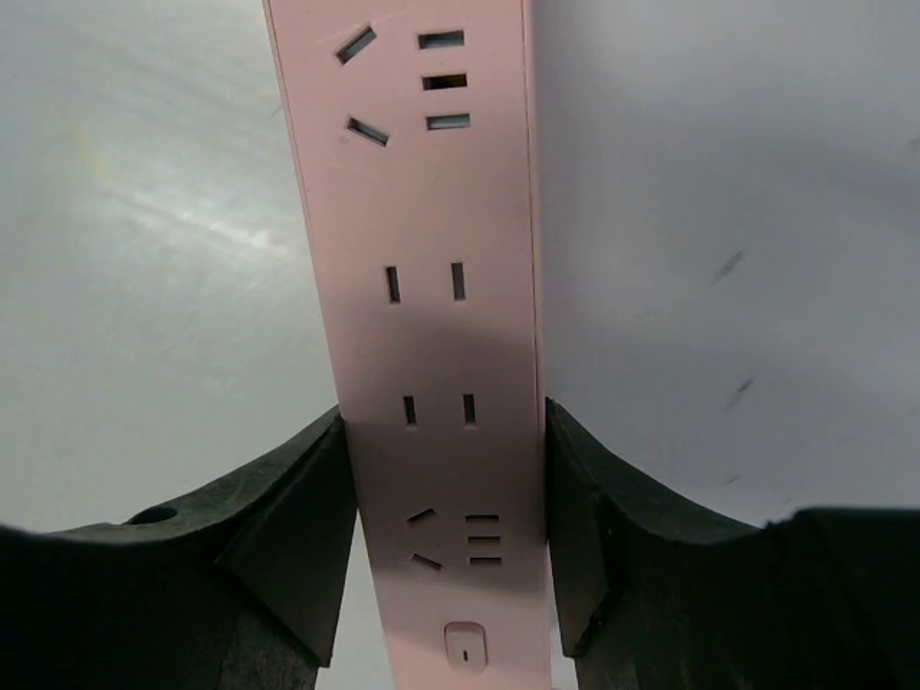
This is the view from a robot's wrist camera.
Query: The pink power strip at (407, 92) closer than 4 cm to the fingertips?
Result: No.
